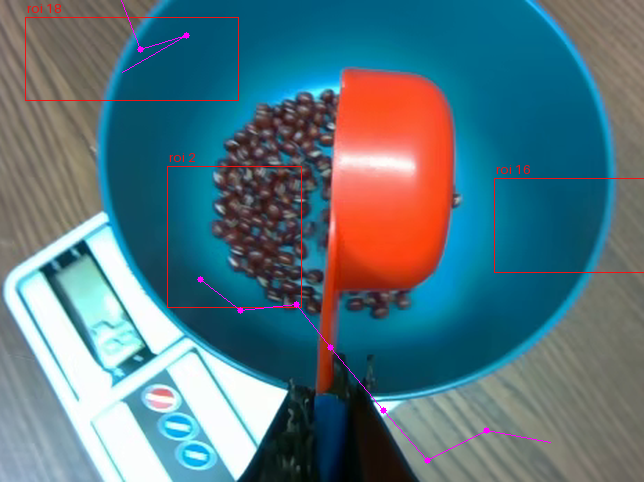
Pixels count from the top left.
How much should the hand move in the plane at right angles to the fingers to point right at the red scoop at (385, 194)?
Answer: Right by 1.0 cm, then up by 3.9 cm.
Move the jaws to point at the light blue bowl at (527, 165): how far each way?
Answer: Right by 7.4 cm, then up by 2.6 cm.
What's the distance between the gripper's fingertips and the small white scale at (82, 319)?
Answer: About 16.3 cm.
